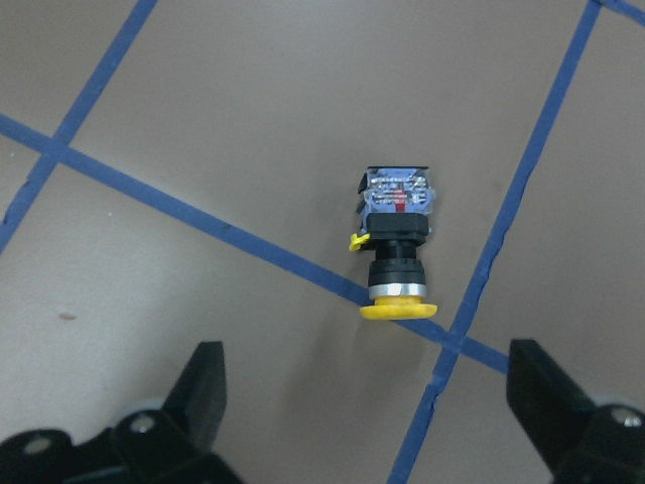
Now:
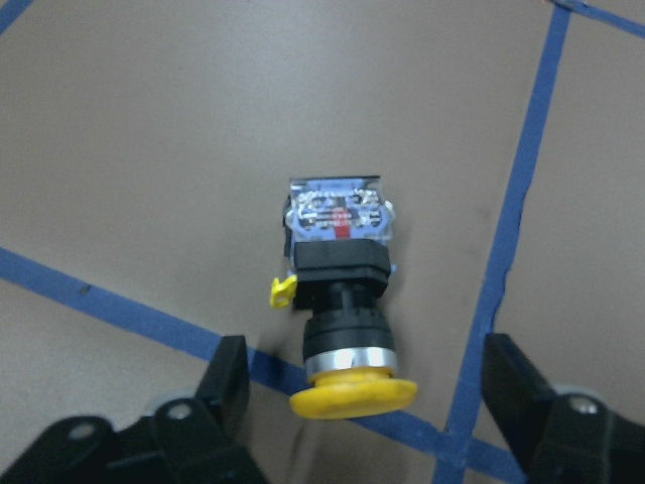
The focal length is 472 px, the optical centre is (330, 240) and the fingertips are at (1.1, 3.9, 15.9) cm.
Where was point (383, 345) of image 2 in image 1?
[419, 282]
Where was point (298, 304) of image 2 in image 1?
[365, 247]
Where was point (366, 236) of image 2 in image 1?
[415, 211]
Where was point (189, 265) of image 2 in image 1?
[293, 213]
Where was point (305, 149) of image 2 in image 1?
[374, 127]
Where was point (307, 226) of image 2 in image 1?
[377, 201]
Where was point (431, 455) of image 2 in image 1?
[439, 344]
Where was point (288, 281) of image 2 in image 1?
[363, 238]
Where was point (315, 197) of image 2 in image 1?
[384, 181]
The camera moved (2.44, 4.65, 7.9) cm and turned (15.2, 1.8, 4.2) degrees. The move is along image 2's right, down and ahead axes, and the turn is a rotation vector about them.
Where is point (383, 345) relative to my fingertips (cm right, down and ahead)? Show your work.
In image 1: (419, 282)
Lens distortion: small
Corrected for the turn = (419, 282) rotated by (-15.2, -1.8, -4.2) degrees = (416, 407)
Shift in y = 407 - 345 = 62 px
Pixels from centre = 407 - 240 = 167 px
Depth = (focal length * move down - pixels from centre * move ahead) / shift = (472 * 4.65 - 167 * 7.9) / 62 = (2194.8 - 1319.3) / 62 = 875.5 / 62 = 14.1 cm
Right of the camera = (x - centre x) * depth / focal length = (383 - 330) * 14.1 / 472 = 1.6 cm
Down from the camera = (y - centre y) * depth / focal length = (345 - 240) * 14.1 / 472 = 3.1 cm
Offset = (right, down, depth) - fingertips = (1.6, 3.1, 14.1) - (1.1, 3.9, 15.9) = (0.5, -0.8, -1.8) cm
Between the fingers? maybe
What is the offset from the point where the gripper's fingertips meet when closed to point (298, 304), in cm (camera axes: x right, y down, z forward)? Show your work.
In image 1: (365, 247)
Lens distortion: small
Corrected for the turn = (365, 247) rotated by (-15.2, -1.8, -4.2) degrees = (356, 373)
Shift in y = 373 - 304 = 69 px
Pixels from centre = 373 - 240 = 133 px
Depth = (focal length * move down - pixels from centre * move ahead) / shift = (472 * 4.65 - 133 * 7.9) / 69 = (2194.8 - 1050.7) / 69 = 1144.1 / 69 = 16.6 cm
Right of the camera = (x - centre x) * depth / focal length = (298 - 330) * 16.6 / 472 = -1.1 cm
Down from the camera = (y - centre y) * depth / focal length = (304 - 240) * 16.6 / 472 = 2.3 cm
Offset = (right, down, depth) - fingertips = (-1.1, 2.3, 16.6) - (1.1, 3.9, 15.9) = (-2.2, -1.6, 0.7) cm
Between the fingers? maybe
